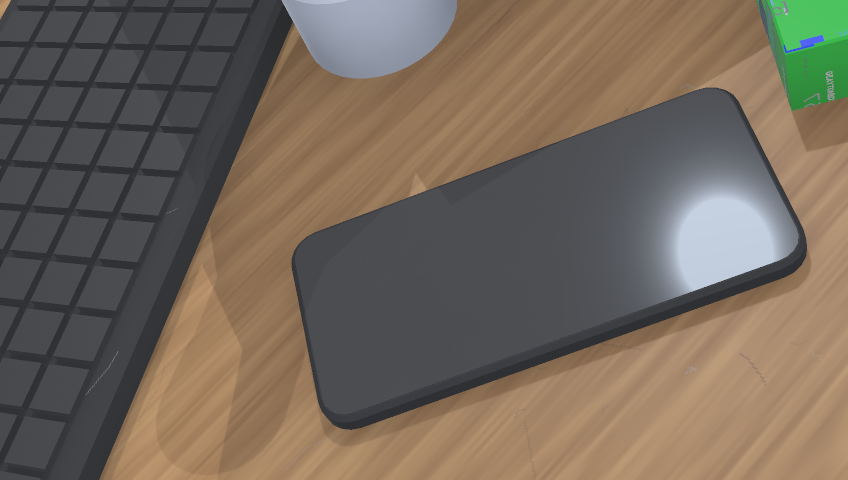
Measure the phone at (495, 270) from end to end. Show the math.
Actual size ≈ 15.3 cm
Opposite edges: (306, 338), (773, 172)
Apparent size = sqrt((773 - 306)^2 + (338 - 172)^2) = 496 px
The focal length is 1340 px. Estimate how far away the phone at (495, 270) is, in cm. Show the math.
Depth = focal length * actual size / apparent size = 1340 * 15.3 / 496 = 41.3 cm
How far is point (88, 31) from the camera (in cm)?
52.5
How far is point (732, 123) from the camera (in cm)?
42.0
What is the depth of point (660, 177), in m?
0.417
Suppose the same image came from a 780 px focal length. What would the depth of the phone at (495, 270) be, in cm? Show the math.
Depth = focal length * actual size / apparent size = 780 * 15.3 / 496 = 24.1 cm
